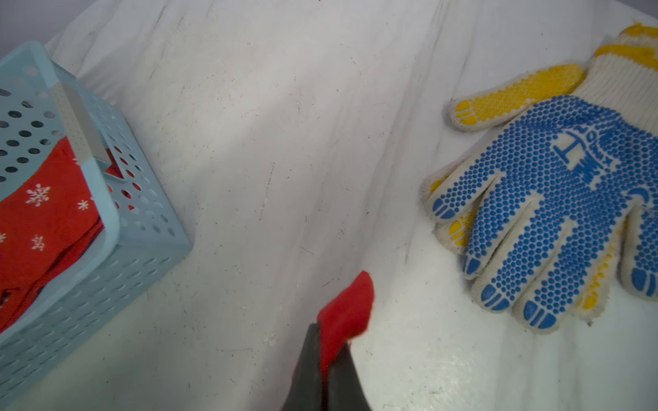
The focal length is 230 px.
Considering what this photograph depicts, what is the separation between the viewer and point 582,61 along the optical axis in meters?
0.205

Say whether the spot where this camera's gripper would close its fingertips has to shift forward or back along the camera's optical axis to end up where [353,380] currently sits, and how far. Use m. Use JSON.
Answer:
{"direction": "back", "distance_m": 0.031}

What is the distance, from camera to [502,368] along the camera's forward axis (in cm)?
16.2

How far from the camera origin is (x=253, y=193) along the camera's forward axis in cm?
22.4

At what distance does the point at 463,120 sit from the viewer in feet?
0.658

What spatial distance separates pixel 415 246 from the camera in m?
0.190

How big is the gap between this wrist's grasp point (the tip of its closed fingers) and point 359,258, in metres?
0.104

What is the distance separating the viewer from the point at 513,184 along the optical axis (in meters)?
0.172

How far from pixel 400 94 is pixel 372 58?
0.165 feet

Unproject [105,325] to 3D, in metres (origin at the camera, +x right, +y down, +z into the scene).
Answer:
(-0.205, 0.109, 0.215)

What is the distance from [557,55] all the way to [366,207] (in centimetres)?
21.9

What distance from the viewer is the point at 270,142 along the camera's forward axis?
0.770 feet

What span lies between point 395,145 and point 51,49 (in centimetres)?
49.1

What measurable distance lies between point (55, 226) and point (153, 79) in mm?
178

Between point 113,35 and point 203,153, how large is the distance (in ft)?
0.777

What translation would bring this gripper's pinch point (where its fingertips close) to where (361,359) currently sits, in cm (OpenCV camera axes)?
(2.7, 6.3, 8.1)

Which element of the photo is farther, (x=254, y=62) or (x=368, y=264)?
(x=254, y=62)

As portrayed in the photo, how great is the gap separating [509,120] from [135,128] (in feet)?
1.258

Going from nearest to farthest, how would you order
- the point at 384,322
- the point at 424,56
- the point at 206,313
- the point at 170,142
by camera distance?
the point at 384,322 < the point at 206,313 < the point at 424,56 < the point at 170,142

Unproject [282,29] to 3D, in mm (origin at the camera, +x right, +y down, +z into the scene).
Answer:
(-49, -186, 269)

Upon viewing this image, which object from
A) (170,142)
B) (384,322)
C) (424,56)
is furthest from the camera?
(170,142)

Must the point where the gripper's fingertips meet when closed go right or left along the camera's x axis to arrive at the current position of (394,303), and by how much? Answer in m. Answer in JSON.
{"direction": "right", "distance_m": 0.055}

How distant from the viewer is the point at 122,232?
14.8cm

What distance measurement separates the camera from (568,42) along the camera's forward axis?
21.2 cm

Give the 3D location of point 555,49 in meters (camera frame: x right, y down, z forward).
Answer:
(0.214, -0.130, 0.213)

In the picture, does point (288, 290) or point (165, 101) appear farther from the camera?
point (165, 101)
